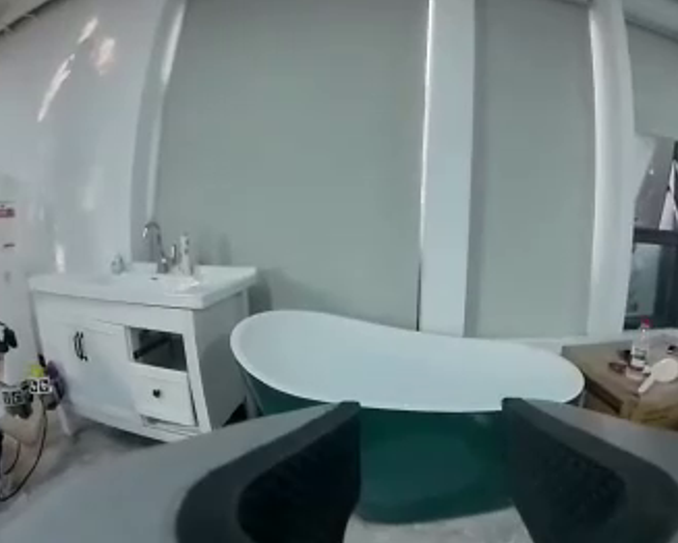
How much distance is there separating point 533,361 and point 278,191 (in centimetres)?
151.5

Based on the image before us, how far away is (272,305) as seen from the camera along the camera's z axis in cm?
175.2

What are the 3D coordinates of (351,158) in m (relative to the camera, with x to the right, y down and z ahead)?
(0.048, -0.581, 1.571)

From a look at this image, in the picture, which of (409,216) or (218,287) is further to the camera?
(409,216)

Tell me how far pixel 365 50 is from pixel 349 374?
1660mm

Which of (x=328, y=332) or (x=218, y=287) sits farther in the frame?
(x=328, y=332)

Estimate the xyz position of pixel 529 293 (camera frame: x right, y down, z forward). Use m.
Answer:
(1.038, 0.134, 1.506)

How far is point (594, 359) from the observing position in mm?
966

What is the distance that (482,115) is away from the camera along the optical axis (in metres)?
1.423

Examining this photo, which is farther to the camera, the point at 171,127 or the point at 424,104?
the point at 171,127

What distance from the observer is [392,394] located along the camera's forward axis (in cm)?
139.5

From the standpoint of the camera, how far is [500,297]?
154.2cm

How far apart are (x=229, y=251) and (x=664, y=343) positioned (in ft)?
7.577

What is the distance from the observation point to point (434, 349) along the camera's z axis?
1398 millimetres

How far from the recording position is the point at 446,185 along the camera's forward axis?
1.373m

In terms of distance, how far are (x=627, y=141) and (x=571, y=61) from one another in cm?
61.8

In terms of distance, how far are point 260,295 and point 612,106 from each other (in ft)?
7.308

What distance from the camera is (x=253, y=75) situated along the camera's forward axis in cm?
161.6

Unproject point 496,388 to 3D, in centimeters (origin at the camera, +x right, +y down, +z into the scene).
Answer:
(70.2, 56.2, 127.9)

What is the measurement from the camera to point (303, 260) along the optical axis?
1688 millimetres

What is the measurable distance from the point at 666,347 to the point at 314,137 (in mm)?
2042
